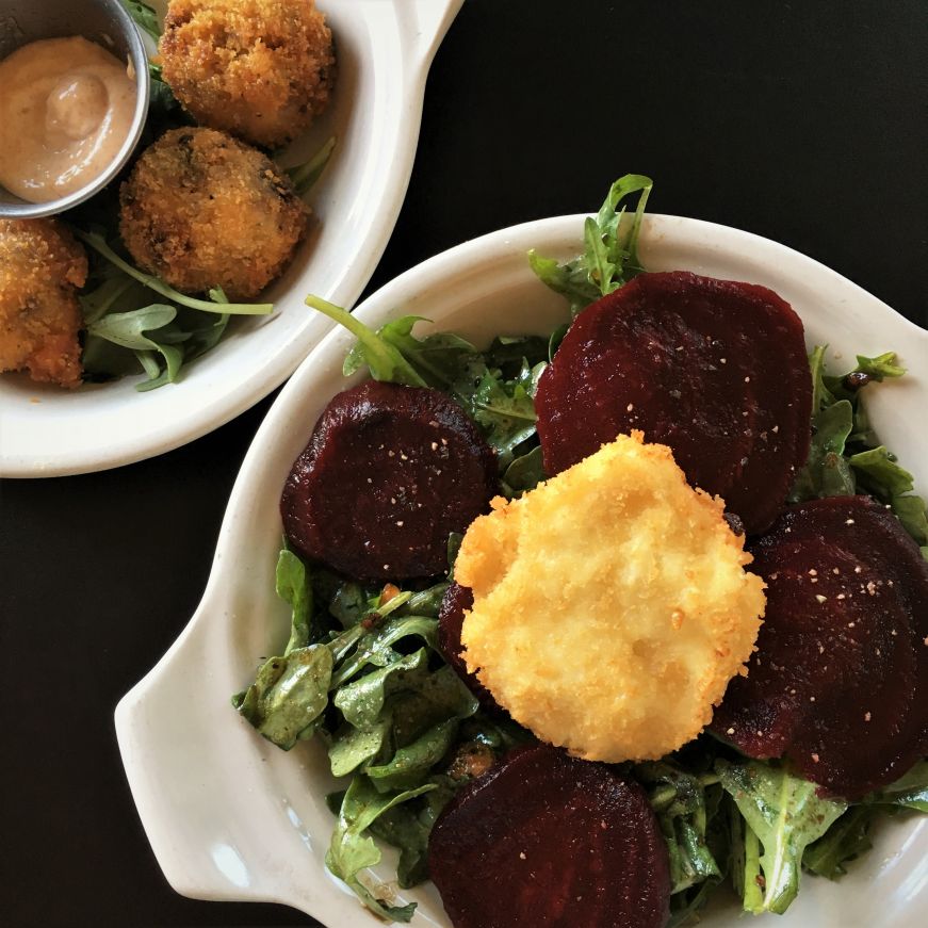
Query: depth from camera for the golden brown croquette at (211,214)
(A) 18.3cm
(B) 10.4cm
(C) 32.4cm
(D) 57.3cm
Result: C
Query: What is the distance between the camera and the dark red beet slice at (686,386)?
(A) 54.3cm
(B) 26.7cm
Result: B
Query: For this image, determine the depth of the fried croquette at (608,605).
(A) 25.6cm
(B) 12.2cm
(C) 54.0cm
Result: A
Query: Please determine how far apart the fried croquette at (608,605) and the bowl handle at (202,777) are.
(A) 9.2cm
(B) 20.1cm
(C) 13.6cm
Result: A
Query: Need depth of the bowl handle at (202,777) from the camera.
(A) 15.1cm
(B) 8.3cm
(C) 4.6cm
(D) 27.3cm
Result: D
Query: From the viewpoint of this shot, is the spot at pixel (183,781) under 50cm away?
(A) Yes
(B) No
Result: A
